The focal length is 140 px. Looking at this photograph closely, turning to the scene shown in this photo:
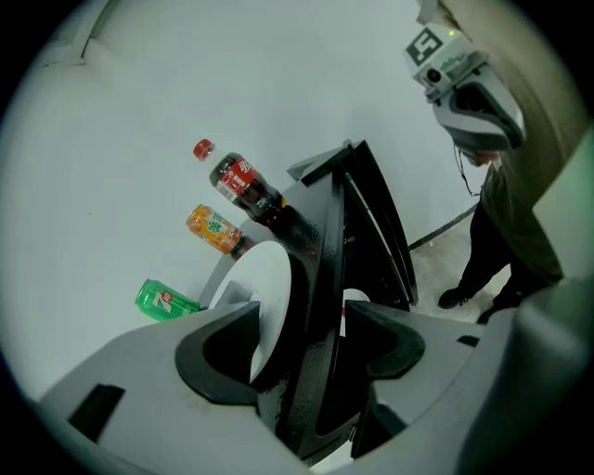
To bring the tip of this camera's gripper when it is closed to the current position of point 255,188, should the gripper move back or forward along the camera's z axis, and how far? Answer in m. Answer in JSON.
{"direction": "forward", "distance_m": 0.075}

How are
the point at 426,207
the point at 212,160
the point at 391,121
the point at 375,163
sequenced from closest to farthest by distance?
the point at 212,160 → the point at 375,163 → the point at 391,121 → the point at 426,207

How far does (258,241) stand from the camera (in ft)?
0.706

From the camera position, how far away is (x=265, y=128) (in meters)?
0.458

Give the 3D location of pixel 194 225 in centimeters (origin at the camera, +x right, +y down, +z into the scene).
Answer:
(-20.1, -1.9, 23.4)

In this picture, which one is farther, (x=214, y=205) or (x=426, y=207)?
(x=426, y=207)

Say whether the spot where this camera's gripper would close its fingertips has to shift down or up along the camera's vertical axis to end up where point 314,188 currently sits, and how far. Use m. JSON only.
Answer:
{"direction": "up", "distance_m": 0.121}

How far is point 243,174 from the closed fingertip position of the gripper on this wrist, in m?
0.167

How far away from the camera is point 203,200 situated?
475 mm

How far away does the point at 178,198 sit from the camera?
0.396 meters

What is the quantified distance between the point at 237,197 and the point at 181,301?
210 millimetres

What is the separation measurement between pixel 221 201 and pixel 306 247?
1.742 ft

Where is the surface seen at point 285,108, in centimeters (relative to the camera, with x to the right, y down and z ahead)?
(-5.0, -47.4, 41.1)

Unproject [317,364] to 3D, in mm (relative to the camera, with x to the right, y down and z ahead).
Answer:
(14, 94, 81)

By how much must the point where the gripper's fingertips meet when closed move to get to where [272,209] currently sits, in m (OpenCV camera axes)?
(-0.048, -0.094, 0.097)

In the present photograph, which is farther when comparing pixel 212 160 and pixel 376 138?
pixel 376 138

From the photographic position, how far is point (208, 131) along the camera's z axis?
43.7cm

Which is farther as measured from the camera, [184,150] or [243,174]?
[184,150]

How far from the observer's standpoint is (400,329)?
0.182 feet

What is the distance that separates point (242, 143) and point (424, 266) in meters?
1.301

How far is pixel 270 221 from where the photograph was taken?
214 millimetres

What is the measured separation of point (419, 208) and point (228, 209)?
3.366 feet

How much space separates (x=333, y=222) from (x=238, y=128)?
581 mm

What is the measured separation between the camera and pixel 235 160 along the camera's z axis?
0.164 meters

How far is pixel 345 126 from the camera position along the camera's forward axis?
0.453 m

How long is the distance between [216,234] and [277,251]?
18.8 centimetres

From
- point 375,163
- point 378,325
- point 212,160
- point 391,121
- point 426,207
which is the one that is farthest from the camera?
point 426,207
